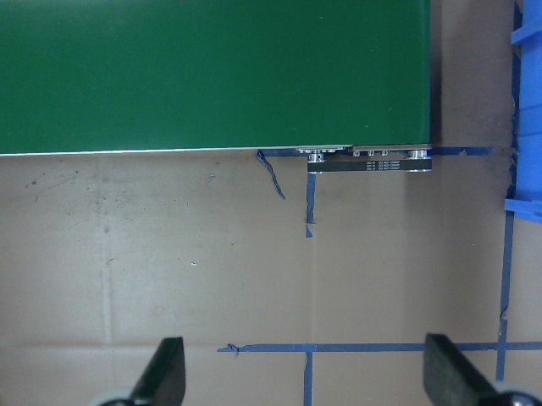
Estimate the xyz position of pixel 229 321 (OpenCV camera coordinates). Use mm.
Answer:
(-53, 145, 479)

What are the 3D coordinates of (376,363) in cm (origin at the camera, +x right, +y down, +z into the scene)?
(12.7, 19.7, 48.3)

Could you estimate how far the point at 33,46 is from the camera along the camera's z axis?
0.386m

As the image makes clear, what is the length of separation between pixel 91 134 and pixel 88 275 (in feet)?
0.597

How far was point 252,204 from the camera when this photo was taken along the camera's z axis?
1.531 ft

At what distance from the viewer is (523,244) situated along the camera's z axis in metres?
0.469

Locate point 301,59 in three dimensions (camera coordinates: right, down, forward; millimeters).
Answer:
(29, -141, 386)

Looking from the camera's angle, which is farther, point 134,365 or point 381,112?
point 134,365

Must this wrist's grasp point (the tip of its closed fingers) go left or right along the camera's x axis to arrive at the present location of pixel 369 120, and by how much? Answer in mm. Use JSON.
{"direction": "right", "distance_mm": 84}

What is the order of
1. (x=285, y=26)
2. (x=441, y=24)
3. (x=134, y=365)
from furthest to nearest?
(x=134, y=365), (x=441, y=24), (x=285, y=26)

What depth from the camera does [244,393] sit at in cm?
48.7

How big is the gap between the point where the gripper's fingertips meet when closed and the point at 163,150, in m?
0.282

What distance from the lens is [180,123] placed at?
15.39 inches

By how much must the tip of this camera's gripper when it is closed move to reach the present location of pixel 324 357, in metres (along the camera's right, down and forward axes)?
(0.052, 0.132, 0.323)

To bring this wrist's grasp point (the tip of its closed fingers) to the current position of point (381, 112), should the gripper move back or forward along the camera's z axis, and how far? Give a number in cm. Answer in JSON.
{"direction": "forward", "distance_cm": 23.0}

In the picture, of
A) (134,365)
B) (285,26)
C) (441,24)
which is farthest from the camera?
(134,365)

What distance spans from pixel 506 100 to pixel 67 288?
0.565 metres

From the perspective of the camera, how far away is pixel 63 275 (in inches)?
18.72

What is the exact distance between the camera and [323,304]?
47.7 cm

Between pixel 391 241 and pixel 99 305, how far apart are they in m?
0.361

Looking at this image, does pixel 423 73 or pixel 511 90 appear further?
pixel 511 90

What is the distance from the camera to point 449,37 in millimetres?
448

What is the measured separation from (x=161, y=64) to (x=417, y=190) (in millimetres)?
314

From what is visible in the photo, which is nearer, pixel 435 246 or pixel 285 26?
pixel 285 26

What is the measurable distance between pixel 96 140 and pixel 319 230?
0.857ft

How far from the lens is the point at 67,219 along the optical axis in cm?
46.9

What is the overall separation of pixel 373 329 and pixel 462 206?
0.182 meters
